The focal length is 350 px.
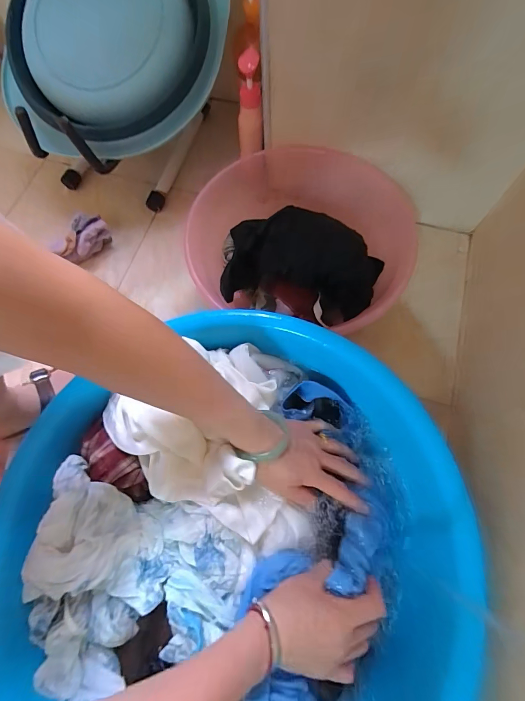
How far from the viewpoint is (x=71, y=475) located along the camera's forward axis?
37.4cm

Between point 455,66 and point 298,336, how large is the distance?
40.5cm

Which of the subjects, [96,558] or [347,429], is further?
[347,429]

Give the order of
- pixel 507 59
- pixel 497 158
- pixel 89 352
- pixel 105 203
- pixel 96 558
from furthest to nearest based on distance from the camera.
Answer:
pixel 105 203, pixel 497 158, pixel 507 59, pixel 96 558, pixel 89 352

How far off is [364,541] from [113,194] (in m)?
0.783

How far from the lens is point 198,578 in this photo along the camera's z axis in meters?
0.382

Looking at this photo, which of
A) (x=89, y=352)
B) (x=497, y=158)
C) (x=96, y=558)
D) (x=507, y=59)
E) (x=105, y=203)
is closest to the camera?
(x=89, y=352)

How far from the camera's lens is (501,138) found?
1.654ft

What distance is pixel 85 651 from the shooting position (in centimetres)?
39.4

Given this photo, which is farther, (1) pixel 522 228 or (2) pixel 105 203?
(2) pixel 105 203

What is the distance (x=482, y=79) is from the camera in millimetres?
437

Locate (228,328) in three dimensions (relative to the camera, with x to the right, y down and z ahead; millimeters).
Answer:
(-44, -31, 450)

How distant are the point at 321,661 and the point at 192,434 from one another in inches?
9.64

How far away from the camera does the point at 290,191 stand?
0.662m

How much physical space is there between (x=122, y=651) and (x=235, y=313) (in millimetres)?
386

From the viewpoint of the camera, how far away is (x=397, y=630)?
405mm

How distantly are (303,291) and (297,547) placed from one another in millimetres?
357

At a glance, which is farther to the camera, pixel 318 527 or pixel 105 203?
pixel 105 203

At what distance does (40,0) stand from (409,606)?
125.7 cm

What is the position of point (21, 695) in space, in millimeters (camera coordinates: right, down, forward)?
(-227, 324, 354)

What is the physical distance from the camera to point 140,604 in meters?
0.381

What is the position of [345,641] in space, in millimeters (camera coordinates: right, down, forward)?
(79, 273, 344)

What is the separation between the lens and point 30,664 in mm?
368
